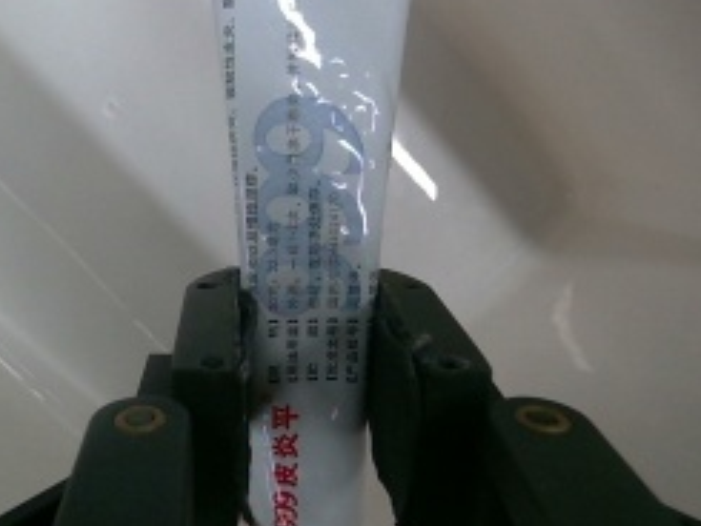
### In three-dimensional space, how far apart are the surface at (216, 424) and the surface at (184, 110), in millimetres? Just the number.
106

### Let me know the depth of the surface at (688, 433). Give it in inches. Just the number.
6.8

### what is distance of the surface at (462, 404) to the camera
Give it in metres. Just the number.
0.079

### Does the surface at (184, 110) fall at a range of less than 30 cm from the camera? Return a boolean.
true

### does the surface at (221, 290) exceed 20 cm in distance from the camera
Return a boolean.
false

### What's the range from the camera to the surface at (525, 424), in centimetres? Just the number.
7.5

